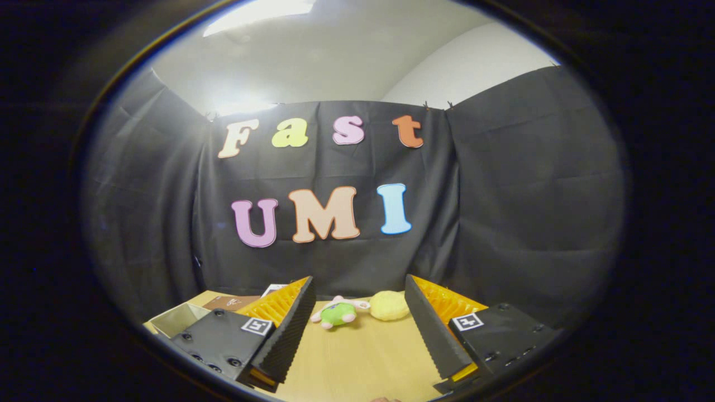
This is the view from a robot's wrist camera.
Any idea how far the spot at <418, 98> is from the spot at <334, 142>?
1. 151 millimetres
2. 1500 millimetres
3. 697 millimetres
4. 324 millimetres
2.
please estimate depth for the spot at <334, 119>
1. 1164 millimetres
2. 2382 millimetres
1.
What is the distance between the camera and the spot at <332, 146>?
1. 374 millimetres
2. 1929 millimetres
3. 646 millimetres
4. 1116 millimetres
4.
